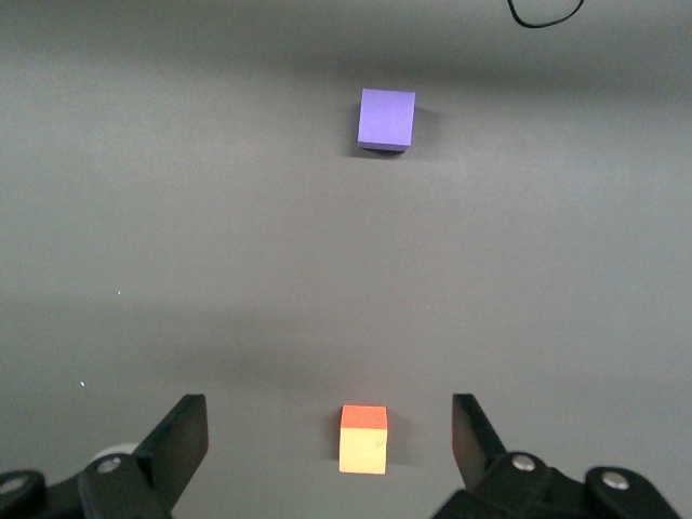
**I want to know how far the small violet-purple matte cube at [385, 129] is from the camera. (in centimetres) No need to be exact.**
Along the camera's viewing axis, the small violet-purple matte cube at [385, 129] is 48 cm out.

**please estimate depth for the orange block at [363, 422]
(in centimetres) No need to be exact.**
From where the picture was taken, the orange block at [363, 422] is about 55 cm away.

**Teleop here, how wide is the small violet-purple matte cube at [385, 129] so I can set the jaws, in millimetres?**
From the image, the width of the small violet-purple matte cube at [385, 129] is estimated at 59 mm.

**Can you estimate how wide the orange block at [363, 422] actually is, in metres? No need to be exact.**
Side to side, the width of the orange block at [363, 422] is about 0.06 m.

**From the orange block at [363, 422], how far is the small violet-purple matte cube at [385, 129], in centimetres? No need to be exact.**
Straight-line distance, the orange block at [363, 422] to the small violet-purple matte cube at [385, 129]: 37 cm.

